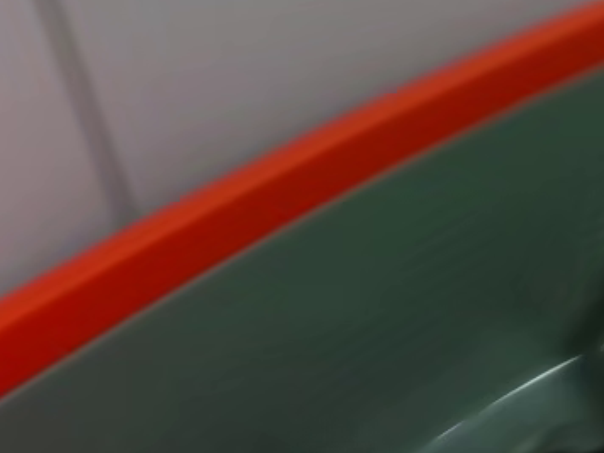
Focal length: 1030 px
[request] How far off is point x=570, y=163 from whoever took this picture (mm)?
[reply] I'd estimate 367 mm.
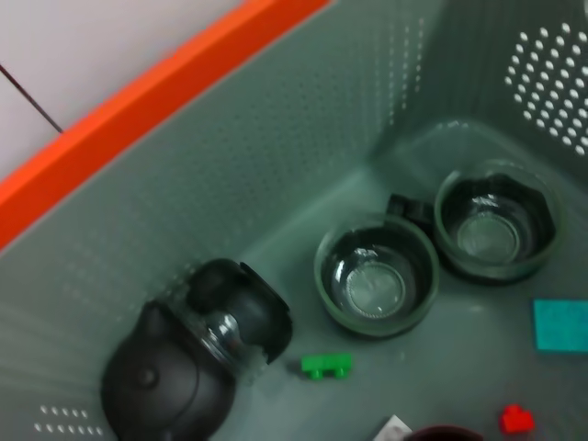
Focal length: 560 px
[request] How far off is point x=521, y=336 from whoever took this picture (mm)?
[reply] I'd estimate 351 mm.
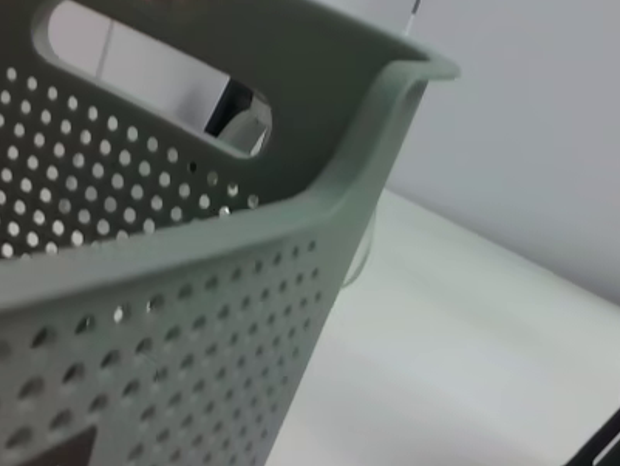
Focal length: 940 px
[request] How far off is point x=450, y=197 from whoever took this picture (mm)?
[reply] I'd estimate 876 mm.
